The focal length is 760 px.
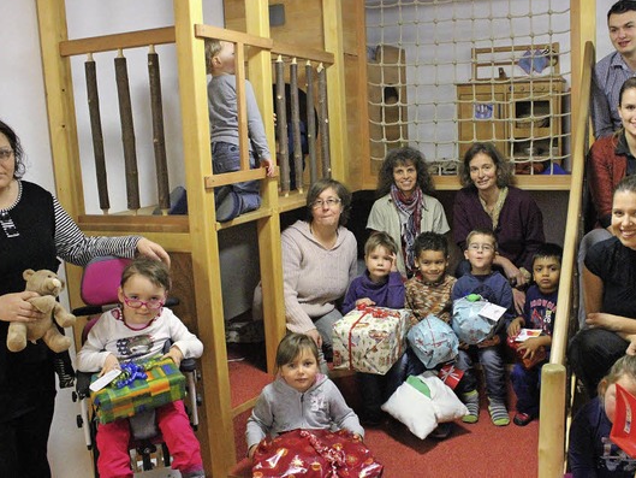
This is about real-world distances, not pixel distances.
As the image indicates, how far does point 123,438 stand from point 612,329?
1755 mm

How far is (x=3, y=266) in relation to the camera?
235cm

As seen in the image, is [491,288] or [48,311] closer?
[48,311]

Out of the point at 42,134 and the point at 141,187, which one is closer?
the point at 42,134

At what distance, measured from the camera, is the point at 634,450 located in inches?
80.3

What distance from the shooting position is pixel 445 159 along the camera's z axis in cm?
500

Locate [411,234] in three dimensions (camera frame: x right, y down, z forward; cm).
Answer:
(51, -3, 409)

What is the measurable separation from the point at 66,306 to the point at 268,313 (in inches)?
35.4

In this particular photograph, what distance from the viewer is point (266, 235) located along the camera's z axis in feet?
11.4

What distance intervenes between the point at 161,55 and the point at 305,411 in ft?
7.90

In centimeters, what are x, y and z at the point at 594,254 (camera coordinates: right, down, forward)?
(104, 6, 283)

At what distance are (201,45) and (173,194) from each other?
137 centimetres

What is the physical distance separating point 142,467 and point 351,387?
135cm

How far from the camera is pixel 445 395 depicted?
3271mm

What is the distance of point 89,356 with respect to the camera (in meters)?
2.57

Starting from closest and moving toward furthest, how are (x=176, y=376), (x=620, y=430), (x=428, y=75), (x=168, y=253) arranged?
(x=620, y=430) → (x=176, y=376) → (x=168, y=253) → (x=428, y=75)

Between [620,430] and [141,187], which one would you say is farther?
[141,187]

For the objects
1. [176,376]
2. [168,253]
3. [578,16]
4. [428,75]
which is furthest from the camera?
[428,75]

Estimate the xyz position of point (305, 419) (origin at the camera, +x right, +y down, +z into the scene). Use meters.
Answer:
(-0.05, 0.69, 2.92)

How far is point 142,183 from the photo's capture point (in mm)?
4208

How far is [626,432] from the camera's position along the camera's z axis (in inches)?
81.0

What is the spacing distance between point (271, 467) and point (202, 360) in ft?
1.77

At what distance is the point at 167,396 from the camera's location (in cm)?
248
